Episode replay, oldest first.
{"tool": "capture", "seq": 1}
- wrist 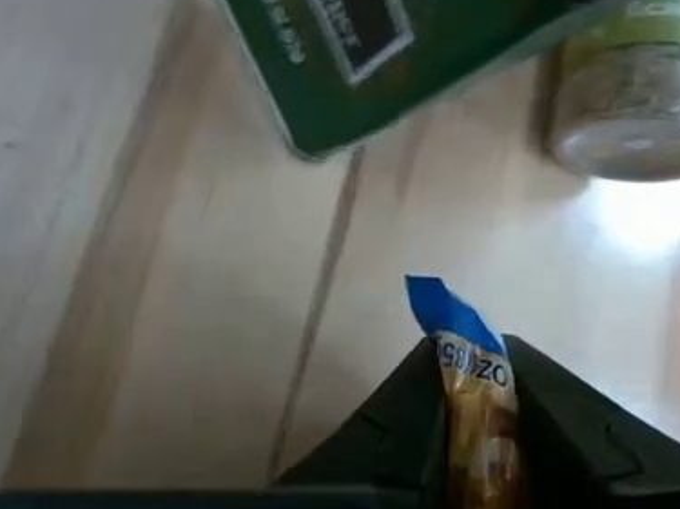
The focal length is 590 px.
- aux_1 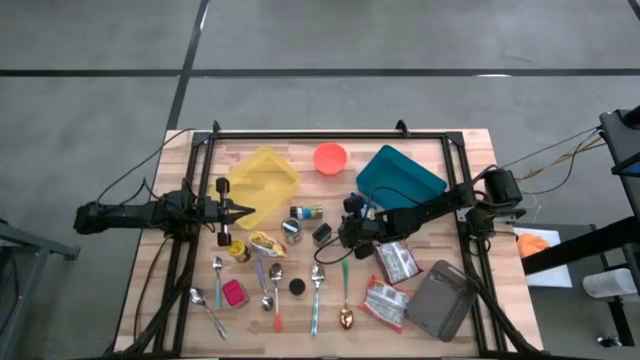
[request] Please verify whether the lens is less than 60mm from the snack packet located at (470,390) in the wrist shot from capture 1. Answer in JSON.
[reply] {"result": false}
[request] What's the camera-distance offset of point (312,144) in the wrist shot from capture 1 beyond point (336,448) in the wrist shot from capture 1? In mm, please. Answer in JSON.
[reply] {"result_mm": 57}
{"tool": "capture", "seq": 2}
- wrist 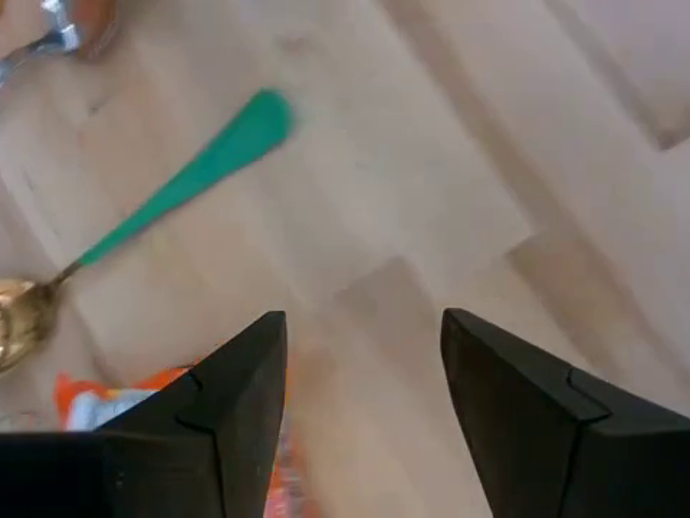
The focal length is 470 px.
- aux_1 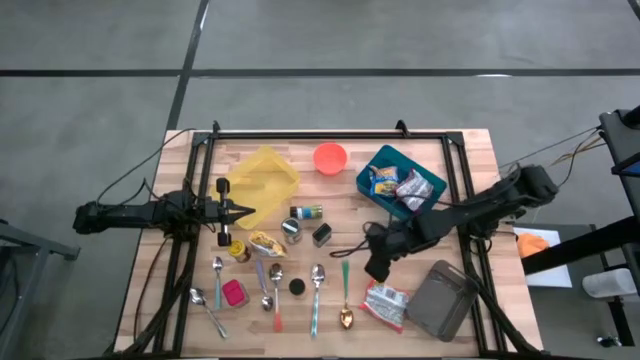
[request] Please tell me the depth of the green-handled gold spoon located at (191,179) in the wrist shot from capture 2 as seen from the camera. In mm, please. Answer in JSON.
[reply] {"result_mm": 189}
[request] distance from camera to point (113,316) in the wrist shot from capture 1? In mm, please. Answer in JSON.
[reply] {"result_mm": 111}
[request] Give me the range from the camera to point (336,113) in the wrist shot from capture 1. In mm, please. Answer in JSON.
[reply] {"result_mm": 111}
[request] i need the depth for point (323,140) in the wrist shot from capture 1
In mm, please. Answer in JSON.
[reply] {"result_mm": 120}
